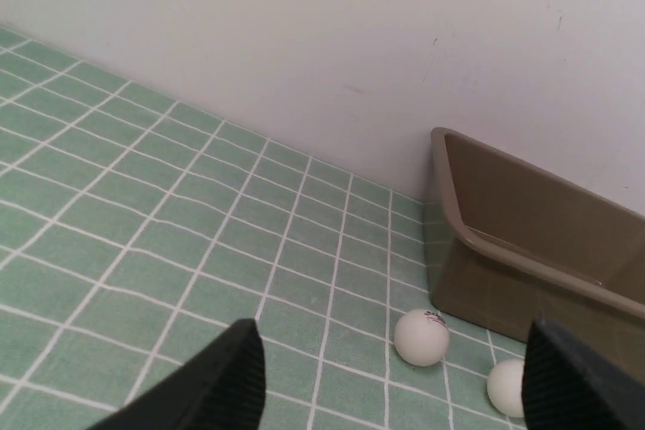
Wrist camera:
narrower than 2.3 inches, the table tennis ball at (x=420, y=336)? Yes.
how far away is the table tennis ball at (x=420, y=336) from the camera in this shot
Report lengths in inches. 14.7
